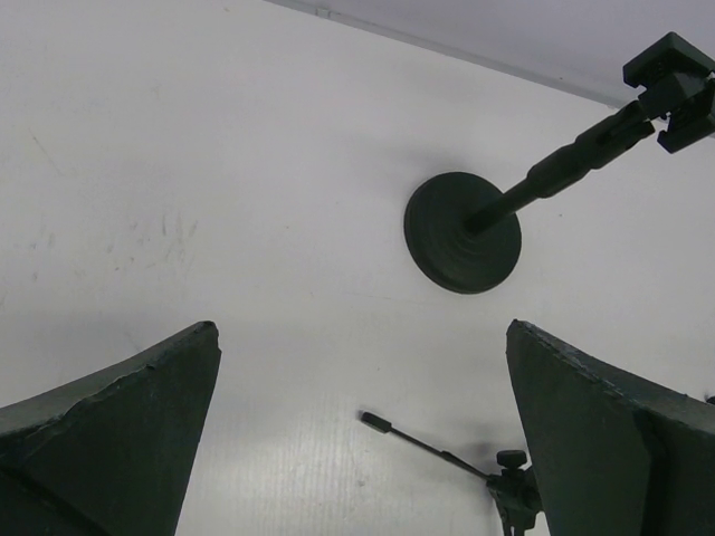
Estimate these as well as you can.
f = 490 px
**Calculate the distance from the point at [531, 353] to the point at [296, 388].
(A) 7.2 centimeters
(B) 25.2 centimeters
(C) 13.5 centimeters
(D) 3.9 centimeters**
(B)

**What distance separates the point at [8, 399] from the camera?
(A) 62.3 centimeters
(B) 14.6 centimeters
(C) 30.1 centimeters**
(C)

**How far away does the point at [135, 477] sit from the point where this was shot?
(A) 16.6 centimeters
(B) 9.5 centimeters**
(B)

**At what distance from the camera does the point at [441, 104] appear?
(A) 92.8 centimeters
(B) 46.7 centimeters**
(B)

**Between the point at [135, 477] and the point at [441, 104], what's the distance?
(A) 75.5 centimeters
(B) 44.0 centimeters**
(B)

